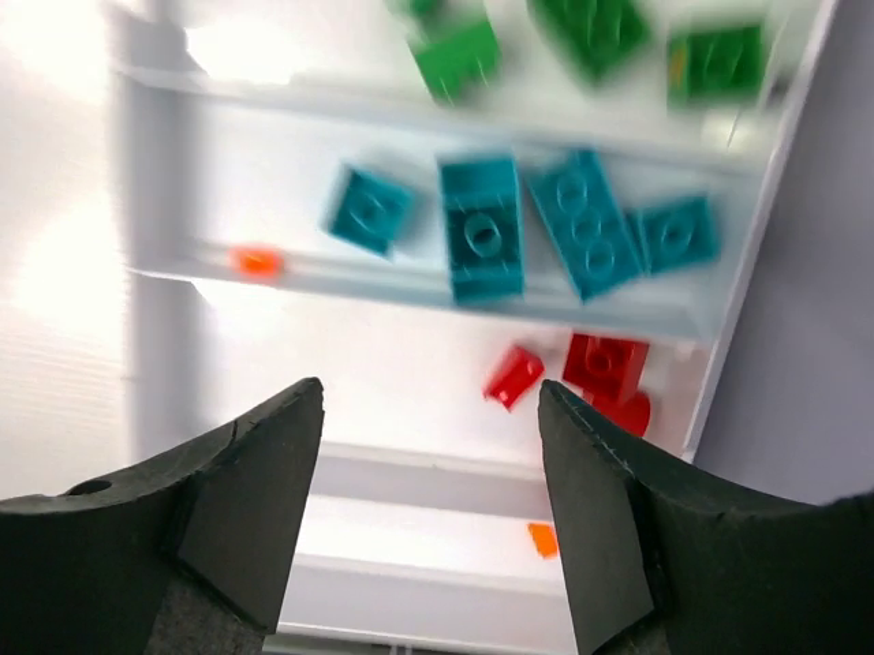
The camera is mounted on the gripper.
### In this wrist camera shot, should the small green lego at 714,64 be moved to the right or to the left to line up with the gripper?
Left

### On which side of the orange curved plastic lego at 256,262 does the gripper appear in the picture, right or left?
Right

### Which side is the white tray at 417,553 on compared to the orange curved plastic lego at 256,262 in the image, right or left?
Right

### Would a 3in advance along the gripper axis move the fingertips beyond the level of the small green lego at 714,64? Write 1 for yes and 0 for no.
0

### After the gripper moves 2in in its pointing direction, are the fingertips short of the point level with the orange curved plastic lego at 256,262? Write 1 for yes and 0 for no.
1

